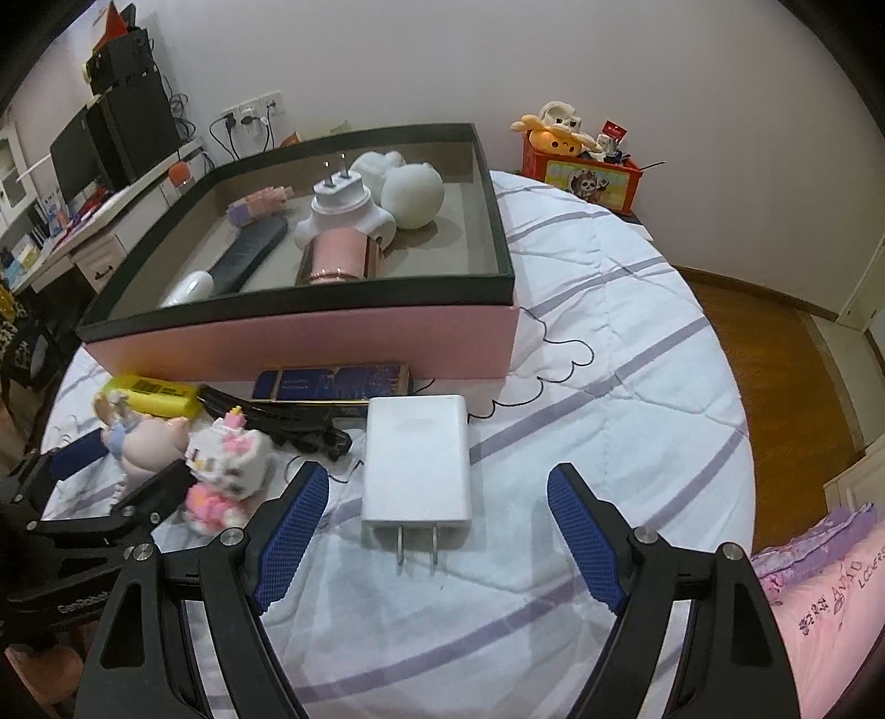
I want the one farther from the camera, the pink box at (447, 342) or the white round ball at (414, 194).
the white round ball
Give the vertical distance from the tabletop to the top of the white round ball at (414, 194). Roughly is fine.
2 inches
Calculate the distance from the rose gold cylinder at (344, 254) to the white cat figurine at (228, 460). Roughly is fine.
4 inches
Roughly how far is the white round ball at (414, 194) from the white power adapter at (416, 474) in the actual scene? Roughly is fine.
7 inches
